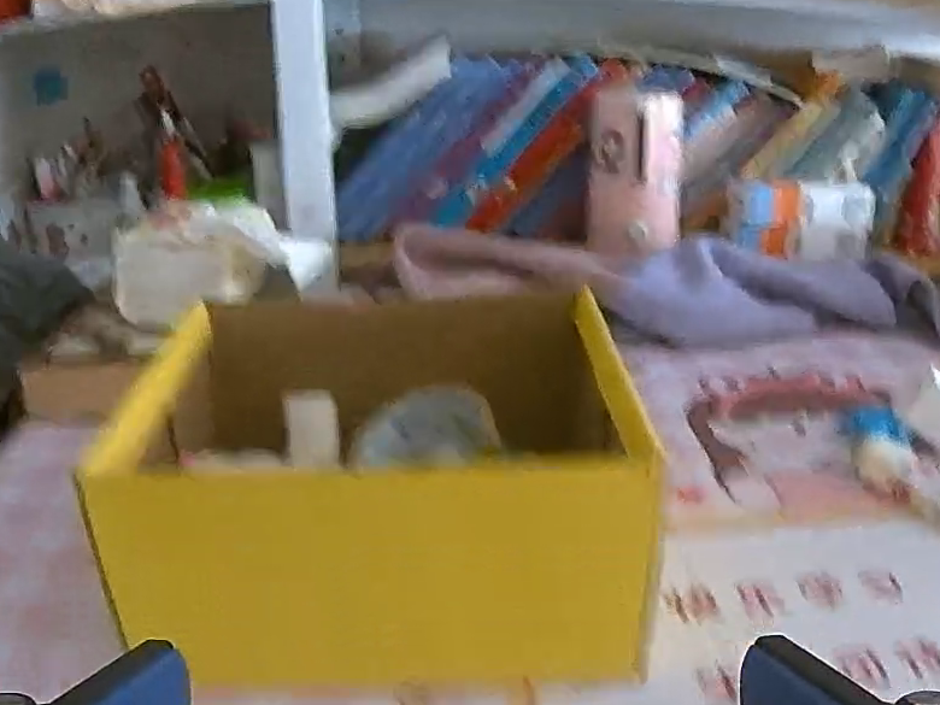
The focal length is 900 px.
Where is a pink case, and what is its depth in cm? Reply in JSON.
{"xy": [635, 129], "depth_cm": 75.9}
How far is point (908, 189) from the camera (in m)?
0.879
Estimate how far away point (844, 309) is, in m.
0.780
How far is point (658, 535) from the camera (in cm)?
36.2
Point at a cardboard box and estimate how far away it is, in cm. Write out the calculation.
Location: (501, 569)
Edges: (83, 505), (661, 484)
Apparent size = √((661 - 83)² + (505 - 484)²) = 578 px
Real size ≈ 23.5 cm
Distance = focal length × real size / apparent size = 900 × 23.5 / 578 = 36.6 cm
